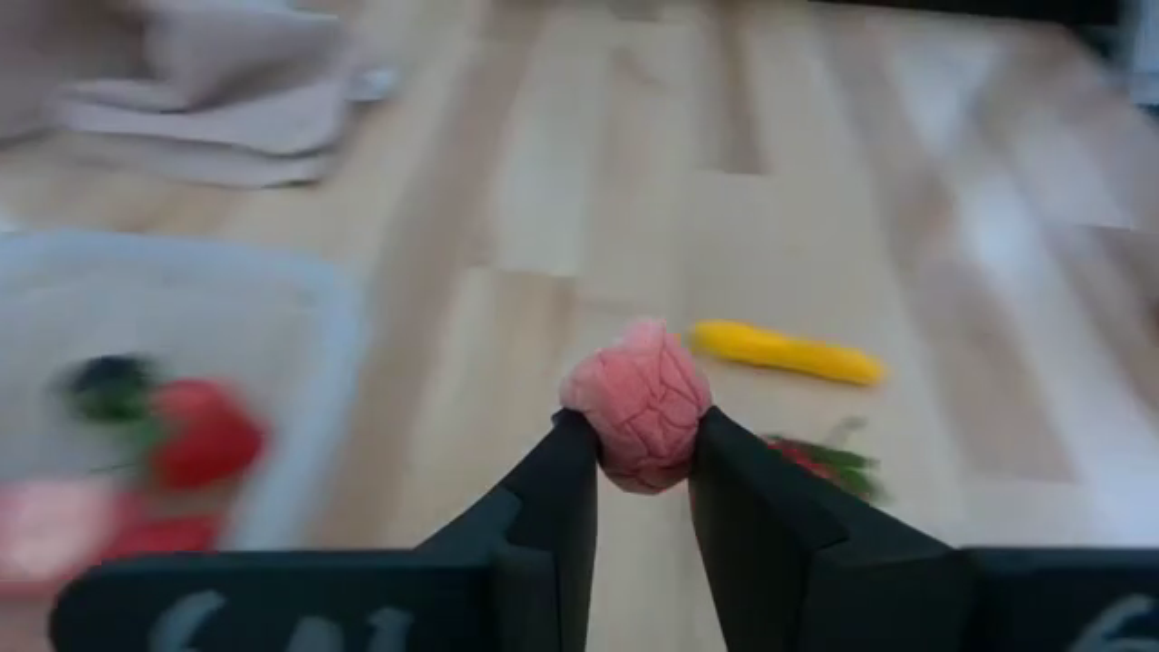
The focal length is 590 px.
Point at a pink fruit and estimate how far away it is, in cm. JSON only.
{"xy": [636, 402], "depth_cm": 9.8}
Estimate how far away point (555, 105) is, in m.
0.321
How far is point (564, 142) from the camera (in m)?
0.300
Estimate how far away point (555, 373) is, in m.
0.211
